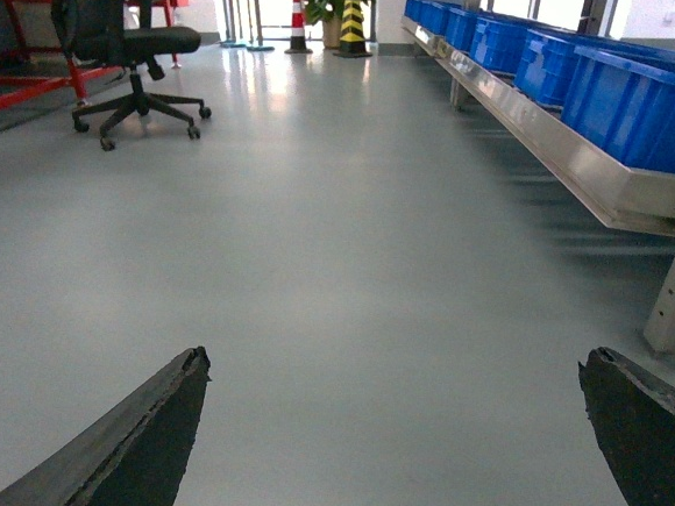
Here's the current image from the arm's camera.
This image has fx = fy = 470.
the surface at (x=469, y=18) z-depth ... 192.7 centimetres
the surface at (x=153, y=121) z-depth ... 244.8 centimetres
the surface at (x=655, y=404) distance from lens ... 7.5 centimetres
